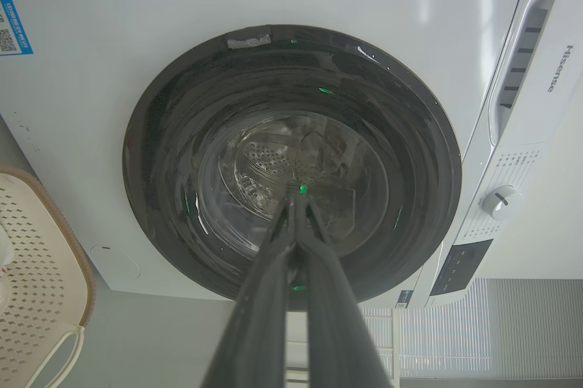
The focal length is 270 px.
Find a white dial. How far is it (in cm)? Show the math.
Position in the image: (501, 203)
Opposite edges: (490, 216), (513, 187)
Size in pixels = sqrt((513 - 490)**2 + (216 - 187)**2) = 37 px
Real size ~ 6.0 cm
Depth = focal length * real size / size in pixels = 270 * 6.0 / 37 = 43.8 cm
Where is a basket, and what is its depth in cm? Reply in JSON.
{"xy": [31, 311], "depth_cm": 41.3}
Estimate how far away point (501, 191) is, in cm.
44.0
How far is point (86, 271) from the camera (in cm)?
42.1
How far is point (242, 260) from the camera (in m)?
0.50
